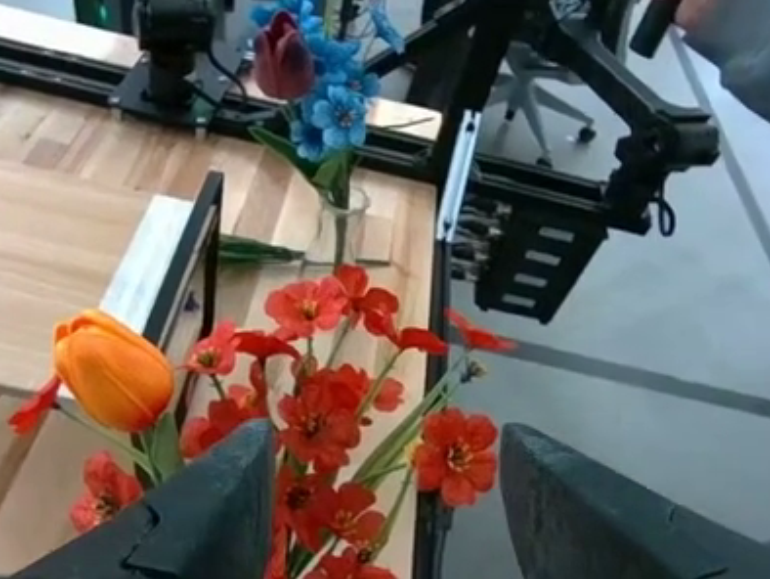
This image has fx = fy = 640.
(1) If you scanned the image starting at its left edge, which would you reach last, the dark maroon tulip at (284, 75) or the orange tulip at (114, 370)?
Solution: The dark maroon tulip.
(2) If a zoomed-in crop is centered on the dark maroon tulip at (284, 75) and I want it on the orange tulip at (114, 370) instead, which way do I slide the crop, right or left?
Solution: Left.
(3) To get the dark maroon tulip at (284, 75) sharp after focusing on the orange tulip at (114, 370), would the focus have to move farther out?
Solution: Yes.
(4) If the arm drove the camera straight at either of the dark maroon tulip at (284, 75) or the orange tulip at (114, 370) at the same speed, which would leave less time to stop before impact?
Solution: The orange tulip.
